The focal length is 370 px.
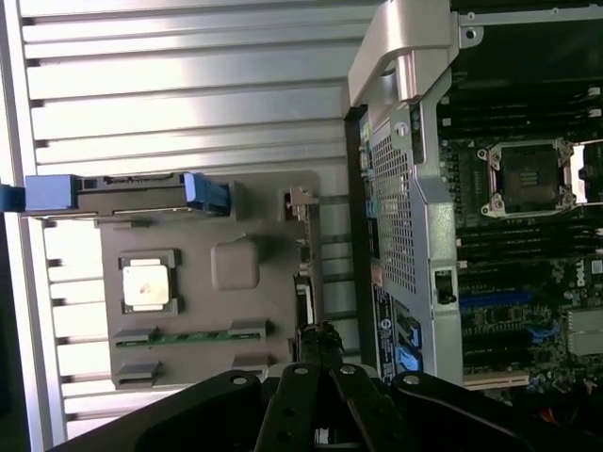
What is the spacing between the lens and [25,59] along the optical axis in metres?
0.366

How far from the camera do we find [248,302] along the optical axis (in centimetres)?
37.4

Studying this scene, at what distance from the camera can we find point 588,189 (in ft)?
1.194

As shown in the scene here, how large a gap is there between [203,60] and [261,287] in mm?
236

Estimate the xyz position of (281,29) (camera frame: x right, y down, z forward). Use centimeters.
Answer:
(-2.0, -20.2, 37.1)

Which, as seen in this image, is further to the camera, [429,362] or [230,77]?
[230,77]

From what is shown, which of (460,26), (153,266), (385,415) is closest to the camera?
(385,415)

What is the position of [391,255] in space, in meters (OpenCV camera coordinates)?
(0.071, 0.020, 0.291)

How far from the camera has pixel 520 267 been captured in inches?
14.52

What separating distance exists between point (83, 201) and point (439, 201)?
208 mm

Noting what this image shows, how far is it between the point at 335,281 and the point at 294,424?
30.5 centimetres

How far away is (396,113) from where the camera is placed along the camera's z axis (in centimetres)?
22.4

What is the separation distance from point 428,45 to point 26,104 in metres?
0.381

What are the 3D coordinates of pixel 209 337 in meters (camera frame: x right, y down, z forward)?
(-0.087, 0.103, 0.354)

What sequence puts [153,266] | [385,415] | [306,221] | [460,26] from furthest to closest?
[153,266] > [306,221] > [460,26] > [385,415]

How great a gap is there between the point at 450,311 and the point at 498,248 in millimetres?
189

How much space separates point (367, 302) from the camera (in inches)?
14.48

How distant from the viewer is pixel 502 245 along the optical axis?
36.6cm

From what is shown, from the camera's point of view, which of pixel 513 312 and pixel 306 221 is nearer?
pixel 306 221

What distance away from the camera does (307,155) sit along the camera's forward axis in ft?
1.237

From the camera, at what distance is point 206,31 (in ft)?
1.213

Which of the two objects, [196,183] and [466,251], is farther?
[466,251]

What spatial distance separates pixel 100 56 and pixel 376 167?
296mm
